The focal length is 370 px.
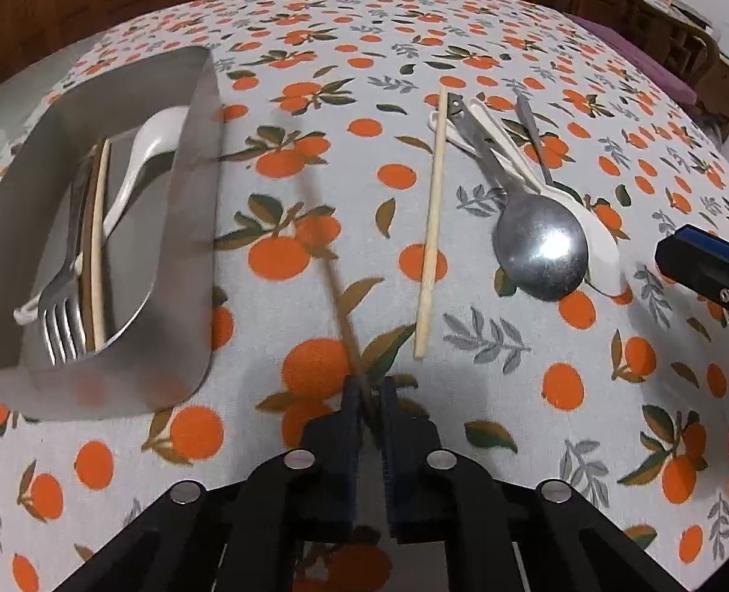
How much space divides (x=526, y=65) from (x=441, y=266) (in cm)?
28.8

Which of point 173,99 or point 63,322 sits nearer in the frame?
point 63,322

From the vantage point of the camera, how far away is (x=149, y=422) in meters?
0.12

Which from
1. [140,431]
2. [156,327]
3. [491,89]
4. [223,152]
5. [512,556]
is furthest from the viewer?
[491,89]

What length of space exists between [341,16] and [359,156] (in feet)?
0.94

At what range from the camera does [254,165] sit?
0.19 metres

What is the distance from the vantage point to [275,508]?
62 mm

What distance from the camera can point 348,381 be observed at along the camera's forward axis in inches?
4.73

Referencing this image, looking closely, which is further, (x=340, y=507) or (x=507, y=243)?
(x=507, y=243)

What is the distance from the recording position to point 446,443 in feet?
0.40

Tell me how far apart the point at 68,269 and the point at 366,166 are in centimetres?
16.7

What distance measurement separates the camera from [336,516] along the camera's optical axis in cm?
6.6

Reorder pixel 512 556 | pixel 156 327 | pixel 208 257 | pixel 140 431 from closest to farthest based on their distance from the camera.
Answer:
pixel 512 556 < pixel 156 327 < pixel 140 431 < pixel 208 257

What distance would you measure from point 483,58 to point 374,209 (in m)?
0.24

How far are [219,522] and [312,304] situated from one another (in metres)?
0.10

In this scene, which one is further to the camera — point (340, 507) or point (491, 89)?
point (491, 89)

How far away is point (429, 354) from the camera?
14.0 centimetres

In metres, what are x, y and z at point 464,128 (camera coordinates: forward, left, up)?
(0.212, -0.064, 0.107)

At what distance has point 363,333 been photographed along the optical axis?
5.64 inches

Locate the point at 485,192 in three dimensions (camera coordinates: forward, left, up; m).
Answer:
(0.187, -0.065, 0.056)

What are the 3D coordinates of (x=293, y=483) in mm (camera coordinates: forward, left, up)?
(71, 15, -40)

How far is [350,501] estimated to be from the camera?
7.0 centimetres

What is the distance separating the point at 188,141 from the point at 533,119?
0.739 ft
